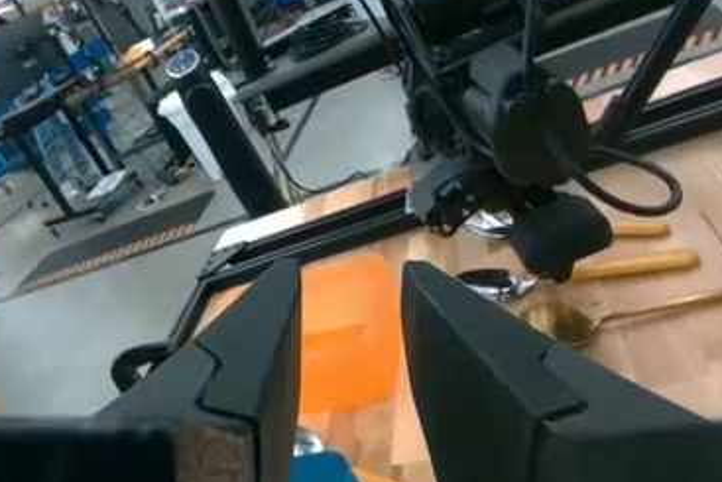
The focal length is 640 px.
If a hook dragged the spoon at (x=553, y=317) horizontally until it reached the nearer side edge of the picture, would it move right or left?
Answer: Right
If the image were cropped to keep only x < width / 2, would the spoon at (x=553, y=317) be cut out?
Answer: Yes
